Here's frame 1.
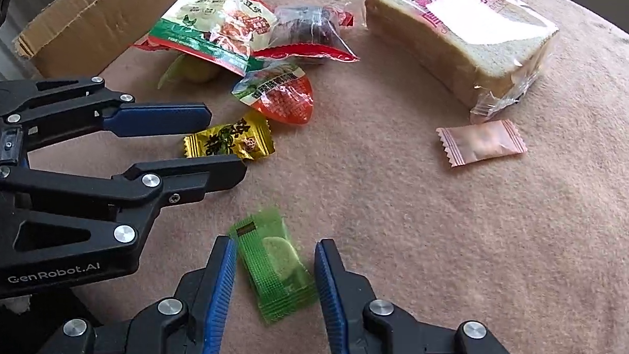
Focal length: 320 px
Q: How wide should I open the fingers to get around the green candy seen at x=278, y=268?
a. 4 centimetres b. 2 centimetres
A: b
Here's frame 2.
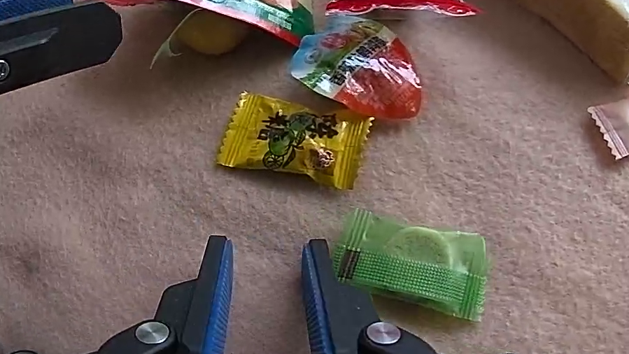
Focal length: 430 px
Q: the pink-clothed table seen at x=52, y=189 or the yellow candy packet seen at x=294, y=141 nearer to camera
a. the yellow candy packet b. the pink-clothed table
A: a
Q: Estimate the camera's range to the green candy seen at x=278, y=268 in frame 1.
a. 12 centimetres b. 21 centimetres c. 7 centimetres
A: a
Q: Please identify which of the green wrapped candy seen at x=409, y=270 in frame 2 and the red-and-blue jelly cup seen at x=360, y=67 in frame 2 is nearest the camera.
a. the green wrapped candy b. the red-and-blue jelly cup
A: a
